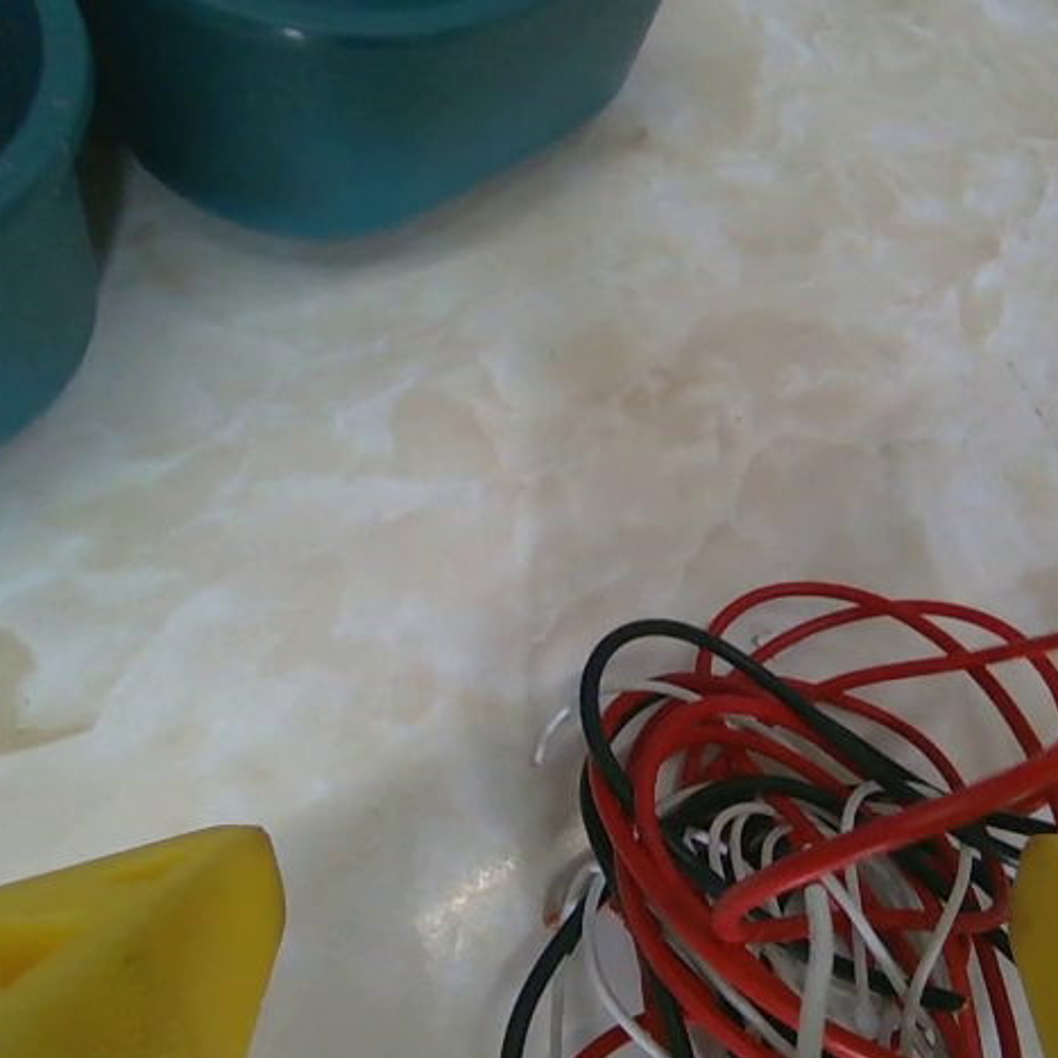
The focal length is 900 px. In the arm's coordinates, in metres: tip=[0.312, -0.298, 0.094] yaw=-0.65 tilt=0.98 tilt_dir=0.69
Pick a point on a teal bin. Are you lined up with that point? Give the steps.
Teal bin: at (304, 118)
Going straight down, the gripper lands at: (506, 935)
Gap right in the image: about -0.057 m
Gap up in the image: about 0.131 m
Image right, in the arm's axes = (cos(yaw), sin(yaw)) = (cos(-0.65), sin(-0.65)) = (0.796, -0.605)
Image up, in the arm's axes = (-sin(yaw), cos(yaw)) = (0.605, 0.796)
Move = gap right * image right + gap up * image up = -0.057 * (0.796, -0.605) + 0.131 * (0.605, 0.796) = (0.034, 0.139) m
New position = tip + move = (0.312, -0.298) + (0.034, 0.139) = (0.346, -0.159) m
Length of the move = sqrt(0.034^2 + 0.139^2) = 0.143 m
Lined up (within 0.02 m)? 0.143 >= 0.02, so no
